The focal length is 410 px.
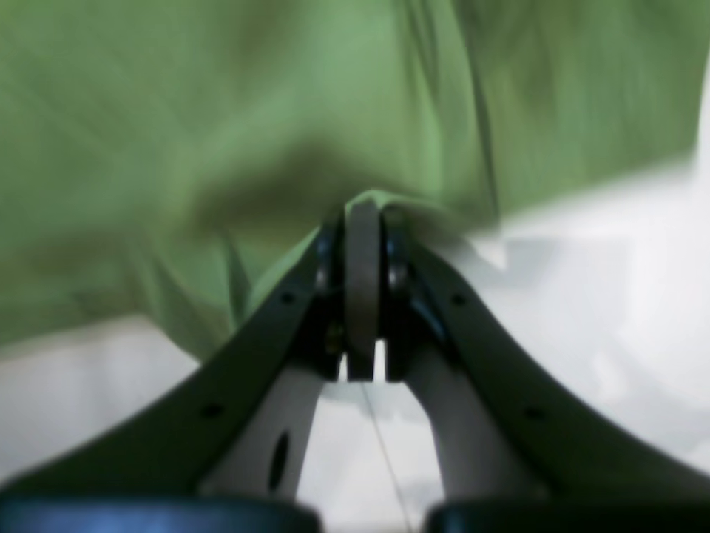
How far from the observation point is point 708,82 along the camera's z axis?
12.3 centimetres

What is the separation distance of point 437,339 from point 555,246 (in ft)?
0.32

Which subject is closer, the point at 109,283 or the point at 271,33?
the point at 271,33

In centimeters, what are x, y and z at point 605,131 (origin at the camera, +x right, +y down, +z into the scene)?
(8.5, -4.6, 13.4)

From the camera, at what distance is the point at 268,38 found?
0.16m

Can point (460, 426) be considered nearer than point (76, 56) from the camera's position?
Yes

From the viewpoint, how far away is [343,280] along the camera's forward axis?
0.308ft

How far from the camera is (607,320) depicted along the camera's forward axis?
0.504 ft

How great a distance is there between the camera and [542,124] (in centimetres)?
13.9

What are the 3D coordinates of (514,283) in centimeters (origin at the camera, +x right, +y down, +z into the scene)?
(6.4, 0.7, 16.0)

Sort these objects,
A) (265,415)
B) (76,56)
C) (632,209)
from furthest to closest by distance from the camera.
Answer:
1. (76,56)
2. (632,209)
3. (265,415)

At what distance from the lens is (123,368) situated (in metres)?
0.24

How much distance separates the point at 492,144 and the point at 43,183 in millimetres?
224

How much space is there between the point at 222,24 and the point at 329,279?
0.14 meters

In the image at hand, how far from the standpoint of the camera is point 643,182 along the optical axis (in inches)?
5.39

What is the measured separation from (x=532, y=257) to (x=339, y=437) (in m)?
0.13

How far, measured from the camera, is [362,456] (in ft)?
0.68

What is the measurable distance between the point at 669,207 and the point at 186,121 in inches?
7.66

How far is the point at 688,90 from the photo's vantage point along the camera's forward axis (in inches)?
4.93

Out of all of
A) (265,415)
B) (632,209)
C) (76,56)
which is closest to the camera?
(265,415)

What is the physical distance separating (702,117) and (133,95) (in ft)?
0.74

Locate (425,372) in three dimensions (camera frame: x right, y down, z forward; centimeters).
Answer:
(1.5, 2.3, 8.6)
